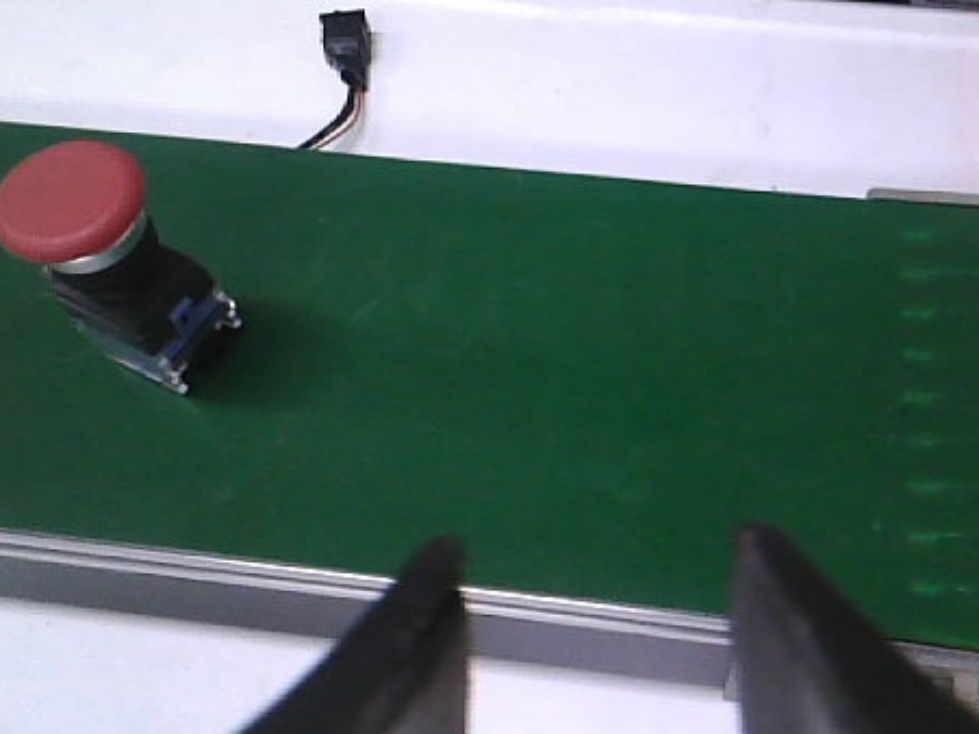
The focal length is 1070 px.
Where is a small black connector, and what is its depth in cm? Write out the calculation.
Pixel: (344, 27)
Edge pixels: (345, 11), (345, 83)
Span in the image = 83 - 11 = 72 px
Real span ≈ 3.4 cm
Distance from the camera = focal length × real span / span in the image = 1070 × 3.4 / 72 = 50.5 cm
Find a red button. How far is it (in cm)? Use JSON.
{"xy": [68, 200], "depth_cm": 27.0}
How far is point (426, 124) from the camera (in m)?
0.472
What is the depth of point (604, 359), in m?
0.329
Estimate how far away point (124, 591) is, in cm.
33.1
